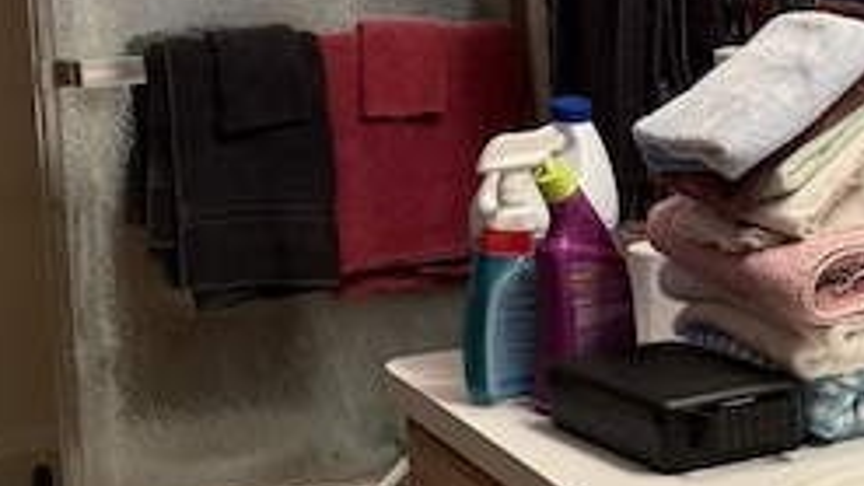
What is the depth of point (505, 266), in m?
2.000
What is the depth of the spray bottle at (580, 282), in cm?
196.1
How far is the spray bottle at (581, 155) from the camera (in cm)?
214.6
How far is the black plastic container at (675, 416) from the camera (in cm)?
172.0
